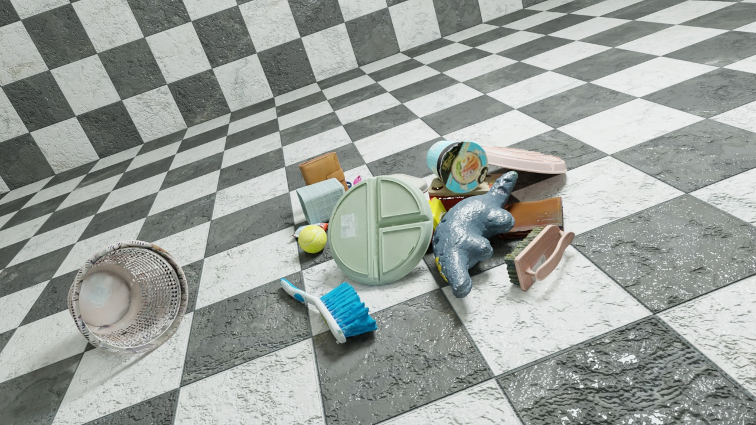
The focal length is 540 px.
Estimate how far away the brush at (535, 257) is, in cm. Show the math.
Edges: (511, 282), (563, 230)
True size parallel to the image plane ≈ 12.7 cm
Size in the image = √((563 - 511)² + (282 - 230)²) = 74 px
Depth = focal length × true size / size in the image = 540 × 12.7 / 74 = 92.7 cm
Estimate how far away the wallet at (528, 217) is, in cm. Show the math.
Edges: (501, 235), (563, 226)
True size parallel to the image plane ≈ 12.5 cm
Size in the image = √((563 - 501)² + (235 - 226)²) = 63 px
Depth = focal length × true size / size in the image = 540 × 12.5 / 63 = 107.1 cm
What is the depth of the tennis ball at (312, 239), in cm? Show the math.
Edges: (297, 239), (327, 239)
True size parallel to the image plane ≈ 6.9 cm
Size in the image = 327 - 297 = 30 px
Depth = focal length × true size / size in the image = 540 × 6.9 / 30 = 124.2 cm
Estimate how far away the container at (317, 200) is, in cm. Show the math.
Edges: (301, 206), (345, 191)
True size parallel to the image plane ≈ 12.1 cm
Size in the image = √((345 - 301)² + (206 - 191)²) = 46 px
Depth = focal length × true size / size in the image = 540 × 12.1 / 46 = 142.0 cm
